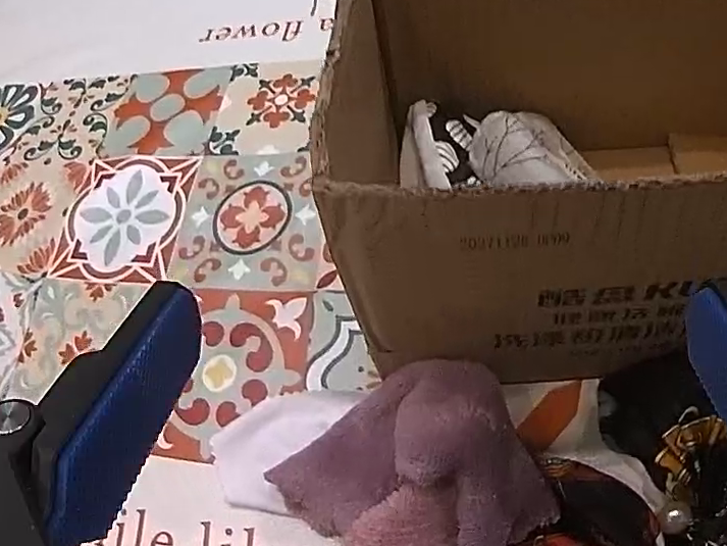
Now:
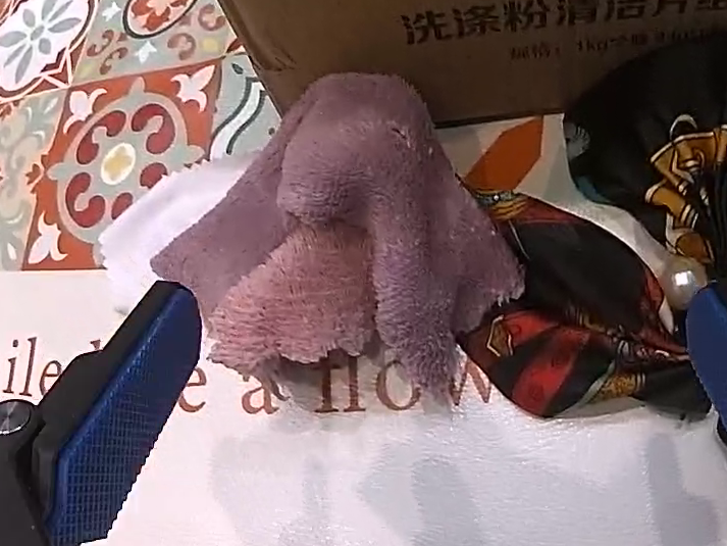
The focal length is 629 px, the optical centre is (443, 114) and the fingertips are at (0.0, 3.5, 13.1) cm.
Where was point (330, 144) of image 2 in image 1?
[436, 427]
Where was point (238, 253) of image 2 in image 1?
[351, 486]
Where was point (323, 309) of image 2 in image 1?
[423, 536]
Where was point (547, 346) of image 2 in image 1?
out of view
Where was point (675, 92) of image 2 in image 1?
[685, 394]
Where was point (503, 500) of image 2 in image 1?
out of view
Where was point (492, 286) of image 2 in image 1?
[538, 515]
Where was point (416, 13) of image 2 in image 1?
[507, 333]
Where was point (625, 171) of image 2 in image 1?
[641, 437]
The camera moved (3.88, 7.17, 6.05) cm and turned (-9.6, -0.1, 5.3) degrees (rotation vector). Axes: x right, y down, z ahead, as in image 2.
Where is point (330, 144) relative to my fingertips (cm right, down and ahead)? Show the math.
In image 1: (436, 427)
Lens distortion: too large to triangulate
Estimated depth: about 17.2 cm
Right of the camera = (x - centre x) * depth / focal length = (330 - 443) * 17.2 / 629 = -3.1 cm
Down from the camera = (y - centre y) * depth / focal length = (144 - 114) * 17.2 / 629 = 0.8 cm
Offset = (right, down, depth) - fingertips = (-3.1, 0.8, 17.2) - (0.0, 3.5, 13.1) = (-3.1, -2.7, 4.1) cm
Between the fingers? no
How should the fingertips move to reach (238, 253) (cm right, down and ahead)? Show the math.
In image 1: (351, 486)
Lens distortion: large, but it has little effect on this depth
Corrected for the turn = (351, 486) rotated by (9.6, 0.1, -5.3) degrees = (387, 362)
Disparity in x = 387 - 238 = 149 px
Pixels from centre = 387 - 443 = -56 px
Depth = (focal length * move right - pixels from centre * move ahead) / disparity = (629 * 3.88 - (-56) * 6.05) / 149 = (2440.52 - (-338.8)) / 149 = 2779.32 / 149 = 18.7 cm
Right of the camera: about -6.5 cm
Down from the camera: about 4.4 cm
Offset = (right, down, depth) - fingertips = (-6.5, 4.4, 18.7) - (0.0, 3.5, 13.1) = (-6.5, 0.9, 5.6) cm
Between the fingers? no
